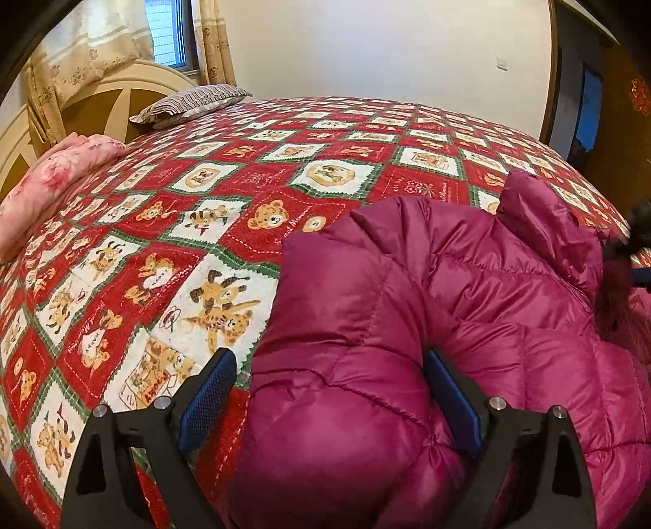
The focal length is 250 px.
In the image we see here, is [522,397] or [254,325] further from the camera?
[254,325]

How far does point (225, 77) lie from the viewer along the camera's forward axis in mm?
1197

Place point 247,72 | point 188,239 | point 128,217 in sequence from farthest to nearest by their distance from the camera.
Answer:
point 247,72 > point 128,217 > point 188,239

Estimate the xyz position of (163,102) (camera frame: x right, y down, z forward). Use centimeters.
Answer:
(-75.8, -82.1, 75.1)

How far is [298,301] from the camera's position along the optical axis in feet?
0.333

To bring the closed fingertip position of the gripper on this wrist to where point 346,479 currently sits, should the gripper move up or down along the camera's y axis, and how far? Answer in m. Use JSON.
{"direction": "down", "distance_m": 0.024}

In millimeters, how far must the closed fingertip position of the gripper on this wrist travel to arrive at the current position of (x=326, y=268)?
45

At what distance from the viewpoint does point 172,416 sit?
0.198 ft

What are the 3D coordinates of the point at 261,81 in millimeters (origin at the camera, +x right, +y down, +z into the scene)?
(-552, -1641, 1544)

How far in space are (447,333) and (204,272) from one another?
15.5cm

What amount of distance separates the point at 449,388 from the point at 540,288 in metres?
0.097

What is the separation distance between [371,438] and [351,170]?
0.837 feet

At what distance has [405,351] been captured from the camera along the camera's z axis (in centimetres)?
9.2

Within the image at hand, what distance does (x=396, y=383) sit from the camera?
8.0 centimetres

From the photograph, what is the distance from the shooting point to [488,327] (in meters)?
0.102

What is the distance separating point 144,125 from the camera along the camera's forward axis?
855 mm

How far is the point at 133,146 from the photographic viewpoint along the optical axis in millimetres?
669

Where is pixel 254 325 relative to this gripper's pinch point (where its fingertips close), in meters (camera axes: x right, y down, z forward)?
(-0.040, -0.010, 0.003)

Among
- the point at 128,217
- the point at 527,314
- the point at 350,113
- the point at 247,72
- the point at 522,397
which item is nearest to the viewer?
the point at 522,397

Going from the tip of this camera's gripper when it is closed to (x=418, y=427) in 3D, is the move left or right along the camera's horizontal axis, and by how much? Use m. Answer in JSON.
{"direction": "right", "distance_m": 0.031}

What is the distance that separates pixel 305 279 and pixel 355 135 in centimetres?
36.7

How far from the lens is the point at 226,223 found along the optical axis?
0.701 ft

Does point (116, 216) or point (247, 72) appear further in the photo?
point (247, 72)

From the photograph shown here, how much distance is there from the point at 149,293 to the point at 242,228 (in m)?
0.091

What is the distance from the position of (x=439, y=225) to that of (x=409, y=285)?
2.06 inches

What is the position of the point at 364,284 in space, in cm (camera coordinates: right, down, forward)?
(1.5, 0.2, 10.4)

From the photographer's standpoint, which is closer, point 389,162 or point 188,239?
point 188,239
